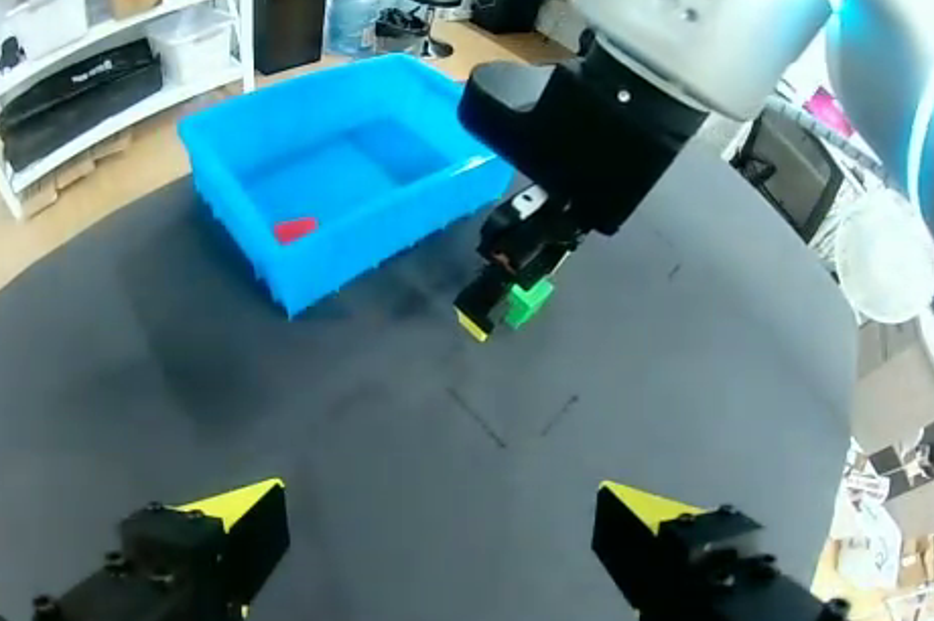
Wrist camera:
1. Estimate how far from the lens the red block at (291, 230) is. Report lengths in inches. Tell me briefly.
Estimated at 10.2 inches.
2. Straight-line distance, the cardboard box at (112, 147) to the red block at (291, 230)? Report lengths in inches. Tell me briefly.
It's about 61.2 inches.
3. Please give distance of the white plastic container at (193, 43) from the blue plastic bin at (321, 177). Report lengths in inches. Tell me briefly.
Estimated: 58.0 inches.
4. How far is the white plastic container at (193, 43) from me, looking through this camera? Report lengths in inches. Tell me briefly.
Roughly 44.0 inches from the viewpoint.
